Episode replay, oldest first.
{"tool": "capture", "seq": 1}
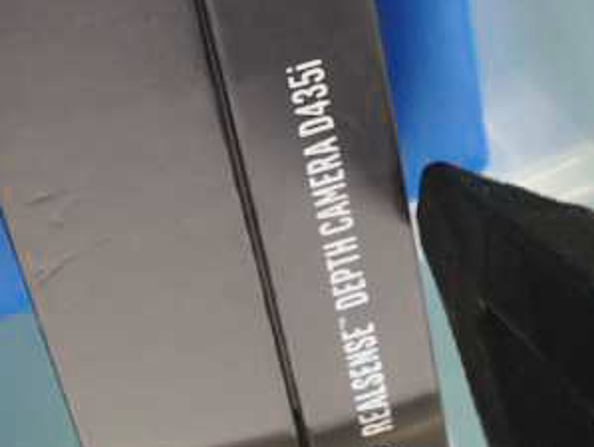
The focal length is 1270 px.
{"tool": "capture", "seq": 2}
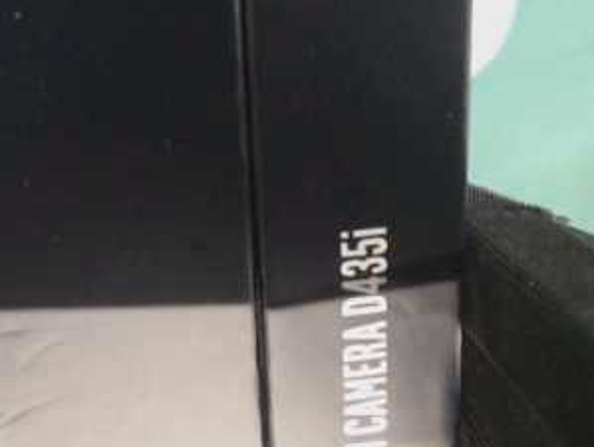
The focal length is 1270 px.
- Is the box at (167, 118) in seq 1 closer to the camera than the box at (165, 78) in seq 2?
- no
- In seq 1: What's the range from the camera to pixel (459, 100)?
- 10.4 in
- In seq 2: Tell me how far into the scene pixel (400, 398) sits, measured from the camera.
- 5.6 in
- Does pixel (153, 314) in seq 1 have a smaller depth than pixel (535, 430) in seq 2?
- no
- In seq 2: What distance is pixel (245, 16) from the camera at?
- 4.7 in
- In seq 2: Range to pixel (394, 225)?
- 5.2 in
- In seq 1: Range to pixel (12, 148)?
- 6.2 in
